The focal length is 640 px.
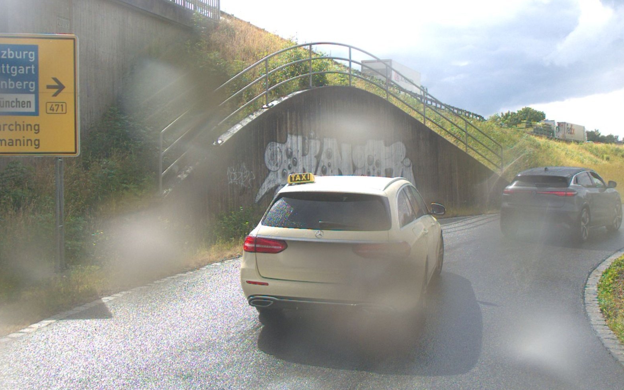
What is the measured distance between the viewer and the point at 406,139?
2078cm

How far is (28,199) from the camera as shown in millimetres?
13020

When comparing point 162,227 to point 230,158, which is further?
point 230,158

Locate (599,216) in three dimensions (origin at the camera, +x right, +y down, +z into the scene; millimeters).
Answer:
(6412, 449, 14246)

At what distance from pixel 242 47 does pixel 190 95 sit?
578 centimetres

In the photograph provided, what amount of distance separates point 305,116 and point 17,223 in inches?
311

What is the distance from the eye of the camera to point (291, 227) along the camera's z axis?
6007 mm

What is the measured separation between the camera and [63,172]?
579 inches

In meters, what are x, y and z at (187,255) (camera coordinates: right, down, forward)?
(-2.15, 0.99, 11.09)

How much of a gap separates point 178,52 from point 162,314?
14427 millimetres

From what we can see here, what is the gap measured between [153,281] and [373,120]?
11.8 meters

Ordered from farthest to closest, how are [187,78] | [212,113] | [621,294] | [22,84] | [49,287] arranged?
[187,78], [212,113], [22,84], [621,294], [49,287]

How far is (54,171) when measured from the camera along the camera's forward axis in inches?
565

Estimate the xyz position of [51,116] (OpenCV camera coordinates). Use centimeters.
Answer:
(-400, -115, 992)

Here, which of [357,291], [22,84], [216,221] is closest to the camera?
[357,291]

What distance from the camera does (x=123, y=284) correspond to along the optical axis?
29.0 ft

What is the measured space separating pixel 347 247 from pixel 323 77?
13513mm

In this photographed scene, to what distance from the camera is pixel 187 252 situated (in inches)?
482

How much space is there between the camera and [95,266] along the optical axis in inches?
402

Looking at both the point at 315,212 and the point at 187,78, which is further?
the point at 187,78

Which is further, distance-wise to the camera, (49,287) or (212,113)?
(212,113)

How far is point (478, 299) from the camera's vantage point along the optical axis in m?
7.97

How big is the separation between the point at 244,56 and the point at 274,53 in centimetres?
247
